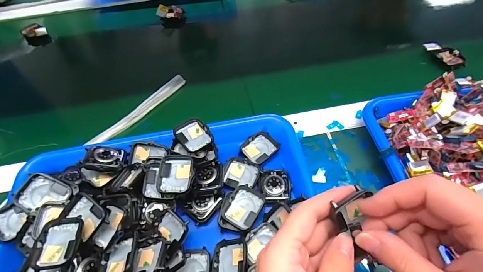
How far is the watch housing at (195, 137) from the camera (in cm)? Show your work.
Edge pixels: (179, 142), (208, 127)
Real span ≈ 3.9 cm
Span in pixels = √((208 - 179)² + (142 - 127)²) = 33 px
Focal length ≈ 280 px
Depth = focal length × real span / span in pixels = 280 × 3.9 / 33 = 33.1 cm
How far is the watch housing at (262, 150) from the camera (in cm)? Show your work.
Edge pixels: (270, 136), (248, 159)
Real span ≈ 4.0 cm
Span in pixels = √((270 - 248)² + (159 - 136)²) = 32 px
Depth = focal length × real span / span in pixels = 280 × 4.0 / 32 = 35.0 cm
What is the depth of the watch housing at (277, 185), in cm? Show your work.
Edge pixels: (276, 170), (276, 202)
Real span ≈ 3.7 cm
Span in pixels = 202 - 170 = 32 px
Depth = focal length × real span / span in pixels = 280 × 3.7 / 32 = 32.4 cm
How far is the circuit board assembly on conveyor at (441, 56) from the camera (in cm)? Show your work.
Edge pixels: (423, 44), (465, 66)
Real span ≈ 7.7 cm
Span in pixels = √((465 - 423)² + (66 - 44)²) = 47 px
Depth = focal length × real span / span in pixels = 280 × 7.7 / 47 = 45.9 cm
